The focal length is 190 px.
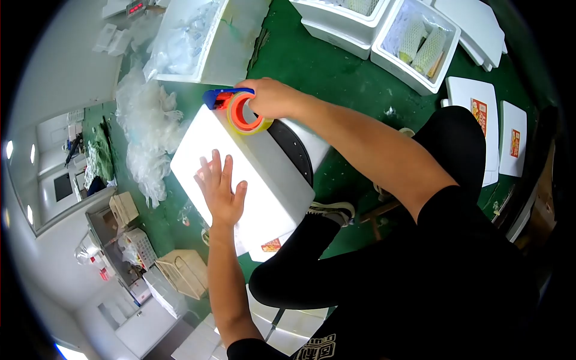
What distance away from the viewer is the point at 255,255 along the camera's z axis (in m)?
1.019

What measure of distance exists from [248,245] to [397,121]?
67.1cm

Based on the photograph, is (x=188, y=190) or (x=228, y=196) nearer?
(x=228, y=196)

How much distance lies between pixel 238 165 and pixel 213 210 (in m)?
0.123

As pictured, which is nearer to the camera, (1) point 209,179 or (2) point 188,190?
(1) point 209,179

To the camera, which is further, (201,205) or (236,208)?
(201,205)

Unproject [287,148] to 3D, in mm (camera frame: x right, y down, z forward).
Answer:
(5, -85, 496)

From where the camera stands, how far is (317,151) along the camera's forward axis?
506 millimetres

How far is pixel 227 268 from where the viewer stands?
338mm

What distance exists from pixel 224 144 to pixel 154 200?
1296 mm

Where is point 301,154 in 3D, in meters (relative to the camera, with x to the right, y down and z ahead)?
(0.043, -0.071, 0.499)

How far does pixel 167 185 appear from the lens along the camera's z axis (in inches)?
50.03

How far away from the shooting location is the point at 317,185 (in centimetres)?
81.2

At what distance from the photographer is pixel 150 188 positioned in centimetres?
122.0

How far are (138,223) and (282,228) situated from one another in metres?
2.583

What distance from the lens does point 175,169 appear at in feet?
1.544

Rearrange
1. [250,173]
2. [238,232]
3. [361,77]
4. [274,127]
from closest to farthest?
1. [250,173]
2. [238,232]
3. [274,127]
4. [361,77]

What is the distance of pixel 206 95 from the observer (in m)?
0.344

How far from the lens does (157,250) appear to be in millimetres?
2043

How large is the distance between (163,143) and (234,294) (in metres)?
1.089

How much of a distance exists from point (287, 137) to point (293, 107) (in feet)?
0.729

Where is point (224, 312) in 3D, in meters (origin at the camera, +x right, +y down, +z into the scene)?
(-0.121, 0.262, 0.281)

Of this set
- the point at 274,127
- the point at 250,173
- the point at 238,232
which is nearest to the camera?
the point at 250,173
